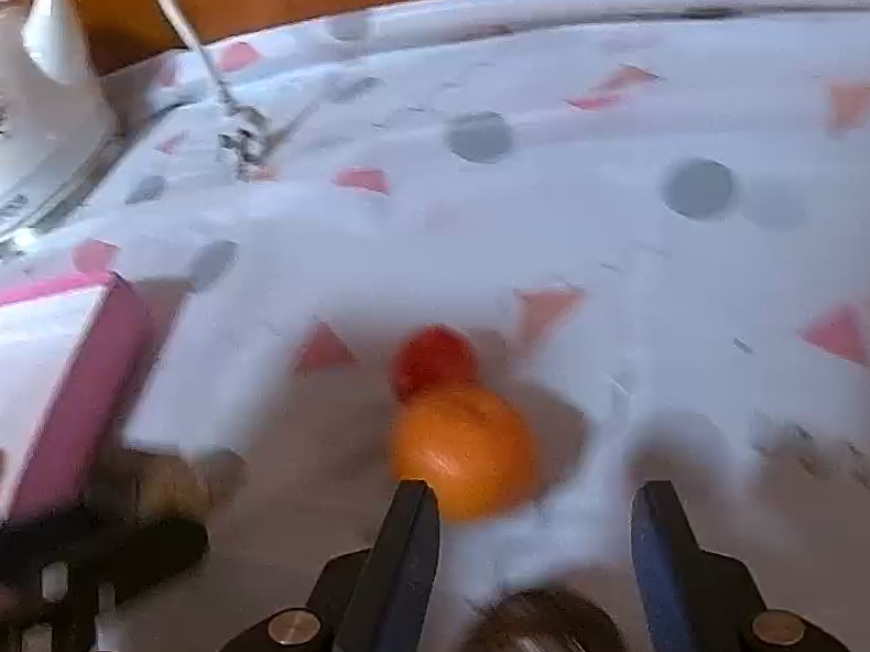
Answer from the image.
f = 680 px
### Compared with the white ceramic kettle, does the orange located at [459, 441] have more room between it and the photo's top edge?
A: yes B: no
A

### Working leftmost-first in the camera view, which should be grasped before the other, the orange located at [459, 441] or the white ceramic kettle?
A: the orange B: the white ceramic kettle
B

### When pixel columns are numbered from the right, which object has the smaller column index, the orange located at [459, 441] or the white ceramic kettle?
A: the orange B: the white ceramic kettle
A

### If you ran a tape measure from the lens to each object, which of the red tomato located at [435, 356] or the white ceramic kettle would give the smaller reading?
A: the white ceramic kettle B: the red tomato
B

### If the picture loses rows of pixels from its top, does the white ceramic kettle outlast the red tomato located at [435, 356]?
A: no B: yes
A

### With focus locked on the white ceramic kettle, does the red tomato located at [435, 356] sit in front of the focus or behind the focus?
A: in front of the focus B: behind the focus
A

